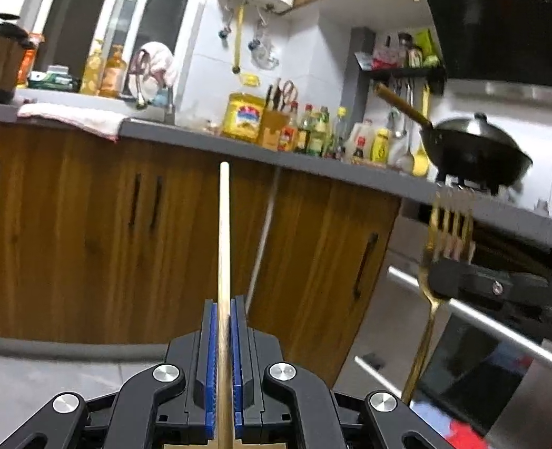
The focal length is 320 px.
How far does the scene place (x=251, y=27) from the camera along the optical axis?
1388 millimetres

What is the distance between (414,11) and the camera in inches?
40.76

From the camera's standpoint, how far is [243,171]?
98.6 centimetres

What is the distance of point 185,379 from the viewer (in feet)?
0.246

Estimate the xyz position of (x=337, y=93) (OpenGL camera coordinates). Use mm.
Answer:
(311, 628, -1463)

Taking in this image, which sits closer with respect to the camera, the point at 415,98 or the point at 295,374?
the point at 295,374

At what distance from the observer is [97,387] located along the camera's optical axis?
0.802 meters

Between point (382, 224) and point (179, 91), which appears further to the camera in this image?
point (179, 91)

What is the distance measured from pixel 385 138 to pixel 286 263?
2.419 feet

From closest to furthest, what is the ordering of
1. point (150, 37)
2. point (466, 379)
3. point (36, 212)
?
point (466, 379), point (36, 212), point (150, 37)

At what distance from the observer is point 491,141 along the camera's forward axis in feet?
2.120

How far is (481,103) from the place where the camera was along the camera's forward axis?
98.0cm

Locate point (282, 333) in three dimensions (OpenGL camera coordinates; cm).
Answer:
(2.6, -33.1, -95.2)

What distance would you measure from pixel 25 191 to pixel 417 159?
1343 millimetres

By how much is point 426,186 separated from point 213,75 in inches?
45.73

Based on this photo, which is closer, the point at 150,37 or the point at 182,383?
the point at 182,383

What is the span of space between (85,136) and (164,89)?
55.6cm

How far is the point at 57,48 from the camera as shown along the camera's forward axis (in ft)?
3.518

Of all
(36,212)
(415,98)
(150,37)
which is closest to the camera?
(36,212)

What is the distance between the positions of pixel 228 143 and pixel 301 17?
995 millimetres

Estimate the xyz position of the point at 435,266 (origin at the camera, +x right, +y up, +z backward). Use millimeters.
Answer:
(85, -21, -156)

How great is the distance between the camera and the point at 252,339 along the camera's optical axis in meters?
0.094

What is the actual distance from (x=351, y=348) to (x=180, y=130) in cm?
70.8
